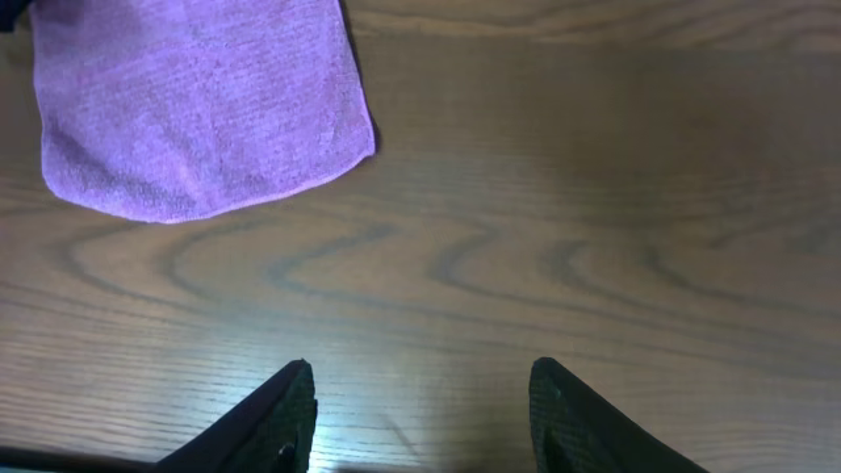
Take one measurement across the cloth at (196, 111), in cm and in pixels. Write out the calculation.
Physical size ≈ 30.7 cm
Edge pixels: (41, 111), (367, 111)
Size in the image = 367 − 41 = 326 px
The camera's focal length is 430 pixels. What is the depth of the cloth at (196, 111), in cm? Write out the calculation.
Distance from the camera = focal length × physical size ÷ size in the image = 430 × 30.7 ÷ 326 = 40.5 cm
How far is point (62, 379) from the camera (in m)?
0.353
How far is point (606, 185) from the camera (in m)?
0.357
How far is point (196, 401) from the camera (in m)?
0.344
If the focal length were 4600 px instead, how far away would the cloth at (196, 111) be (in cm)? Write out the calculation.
Distance from the camera = focal length × physical size ÷ size in the image = 4600 × 30.7 ÷ 326 = 433.2 cm
